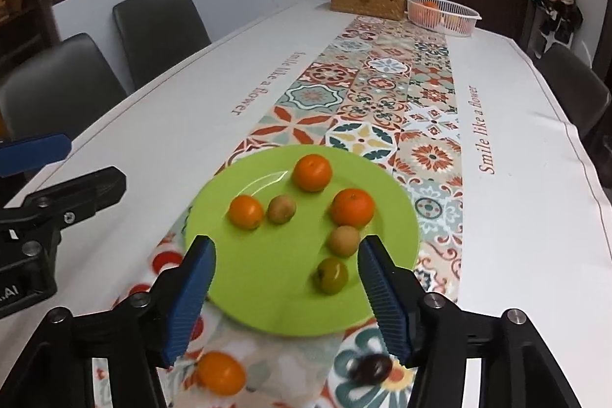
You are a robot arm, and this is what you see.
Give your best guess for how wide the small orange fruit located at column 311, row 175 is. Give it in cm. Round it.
approximately 4 cm
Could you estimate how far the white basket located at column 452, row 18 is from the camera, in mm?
approximately 783 mm
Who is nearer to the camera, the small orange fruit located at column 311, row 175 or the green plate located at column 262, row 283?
the green plate
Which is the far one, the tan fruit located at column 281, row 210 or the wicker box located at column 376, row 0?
the wicker box
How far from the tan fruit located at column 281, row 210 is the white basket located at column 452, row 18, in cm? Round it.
approximately 89 cm
